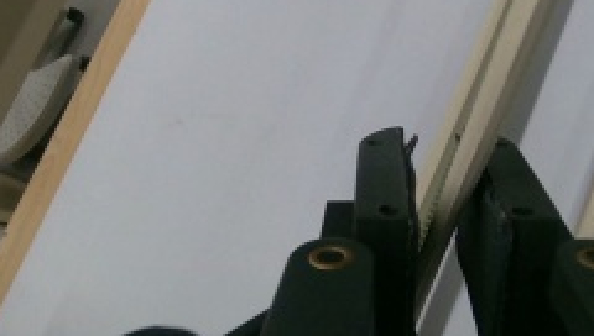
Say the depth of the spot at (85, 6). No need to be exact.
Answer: It's roughly 2049mm from the lens.
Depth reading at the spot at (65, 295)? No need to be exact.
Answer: It's roughly 328mm from the lens.
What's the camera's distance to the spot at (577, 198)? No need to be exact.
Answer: About 156mm.
